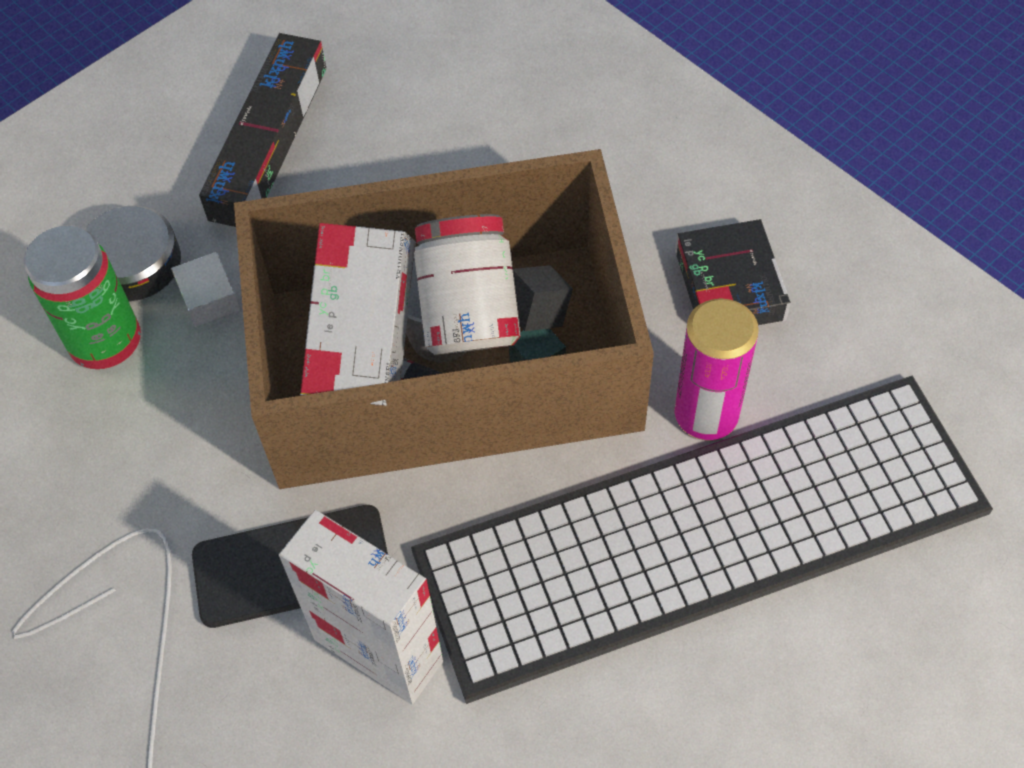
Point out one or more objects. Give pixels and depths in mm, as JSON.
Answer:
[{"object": "can", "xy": [138, 248], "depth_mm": 1210}]

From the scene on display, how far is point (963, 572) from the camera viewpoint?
1074 millimetres

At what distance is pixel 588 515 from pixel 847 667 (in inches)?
8.81

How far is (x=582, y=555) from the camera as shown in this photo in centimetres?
107.5

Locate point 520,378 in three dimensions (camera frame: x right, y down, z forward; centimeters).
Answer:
(0.6, -0.4, 104.1)

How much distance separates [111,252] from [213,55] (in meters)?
0.270

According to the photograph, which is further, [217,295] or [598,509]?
[217,295]

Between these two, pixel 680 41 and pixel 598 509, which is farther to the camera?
pixel 680 41

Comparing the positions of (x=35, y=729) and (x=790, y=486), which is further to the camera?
(x=790, y=486)

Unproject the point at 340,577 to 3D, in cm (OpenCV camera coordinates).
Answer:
(-11.2, 12.6, 91.2)

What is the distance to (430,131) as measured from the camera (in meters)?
1.315

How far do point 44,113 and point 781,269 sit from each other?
0.710m

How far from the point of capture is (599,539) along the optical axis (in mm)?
1078

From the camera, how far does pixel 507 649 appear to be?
1.035 metres

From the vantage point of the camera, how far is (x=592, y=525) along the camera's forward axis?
1084 millimetres

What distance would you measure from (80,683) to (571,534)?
38.6 centimetres

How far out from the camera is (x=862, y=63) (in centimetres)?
254.6

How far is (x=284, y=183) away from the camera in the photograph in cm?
128.7
